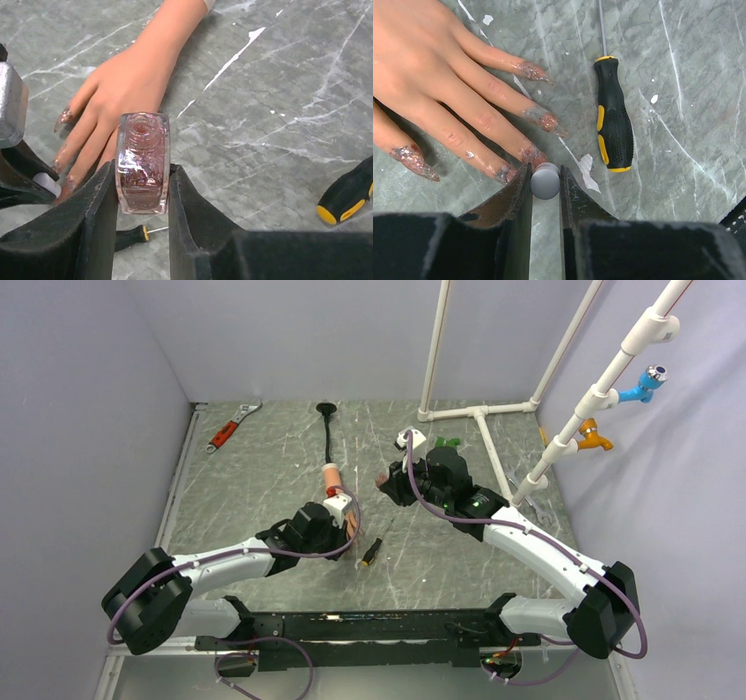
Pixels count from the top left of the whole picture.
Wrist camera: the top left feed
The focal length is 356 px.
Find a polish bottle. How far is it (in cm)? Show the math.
Pixel: (142, 156)
Edges: (143, 112), (143, 214)
Size in pixels = 214 - 112 = 102 px
Actual size ~ 4.0 cm
Distance = focal length * actual size / size in pixels = 356 * 4.0 / 102 = 14.0 cm
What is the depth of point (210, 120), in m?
0.373
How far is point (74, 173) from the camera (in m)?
0.357
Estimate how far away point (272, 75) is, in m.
0.378
